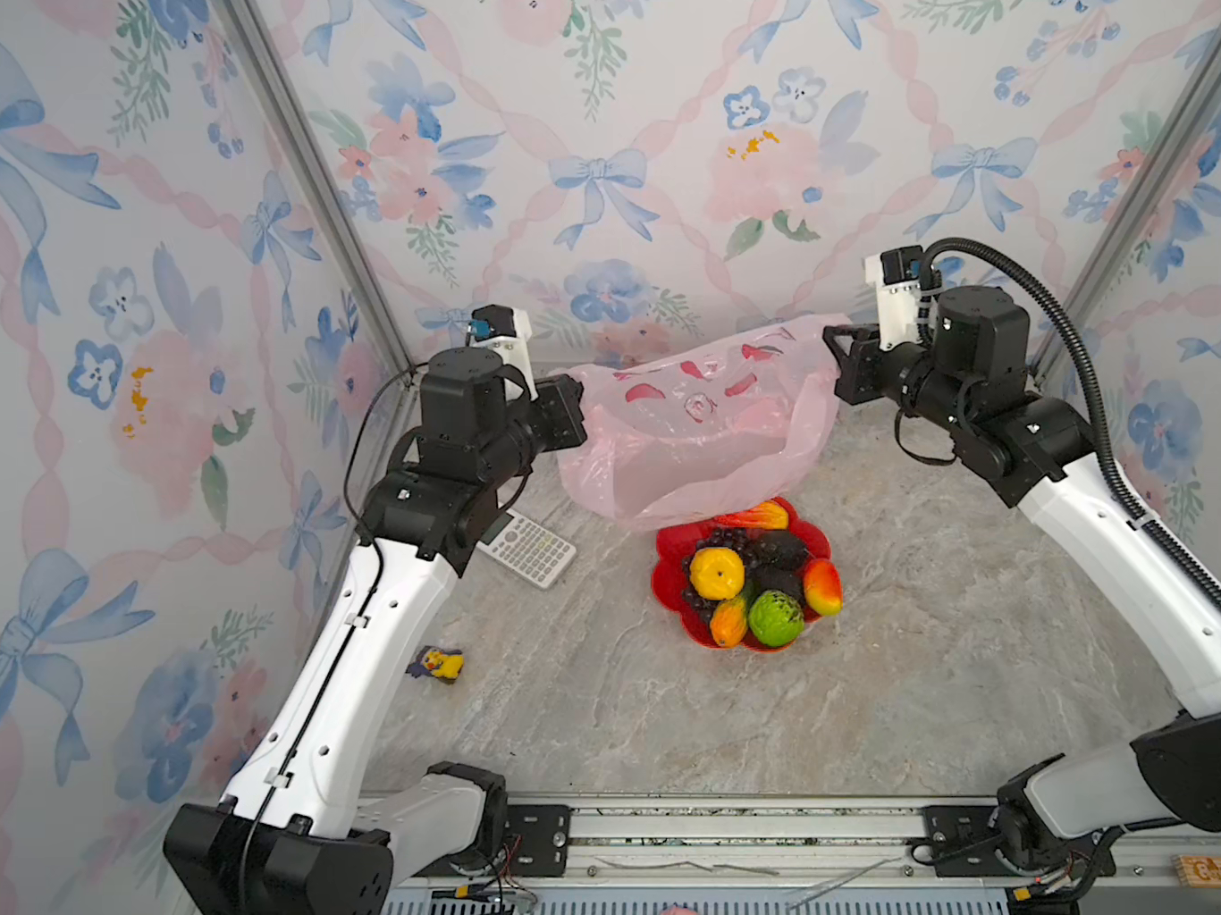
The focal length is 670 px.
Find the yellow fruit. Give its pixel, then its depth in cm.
(717, 573), 86.6 cm
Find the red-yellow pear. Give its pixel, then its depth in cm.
(822, 583), 88.0 cm
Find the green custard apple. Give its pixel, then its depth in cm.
(774, 617), 83.0 cm
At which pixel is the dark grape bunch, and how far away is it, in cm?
(739, 539), 97.3 cm
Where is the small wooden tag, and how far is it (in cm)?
(1194, 870), 73.2 cm
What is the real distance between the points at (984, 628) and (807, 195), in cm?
68.5
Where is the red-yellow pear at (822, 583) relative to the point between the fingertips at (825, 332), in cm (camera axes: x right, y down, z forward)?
2.8, 30.8, 14.9
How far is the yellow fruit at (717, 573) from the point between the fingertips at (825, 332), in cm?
34.0
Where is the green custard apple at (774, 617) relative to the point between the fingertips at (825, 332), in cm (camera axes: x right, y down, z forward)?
-4.3, 33.9, 9.8
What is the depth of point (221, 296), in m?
0.78
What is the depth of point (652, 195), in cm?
101.9
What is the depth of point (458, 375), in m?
0.51
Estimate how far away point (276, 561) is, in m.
0.89
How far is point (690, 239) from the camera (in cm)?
108.7
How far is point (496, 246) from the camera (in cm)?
109.1
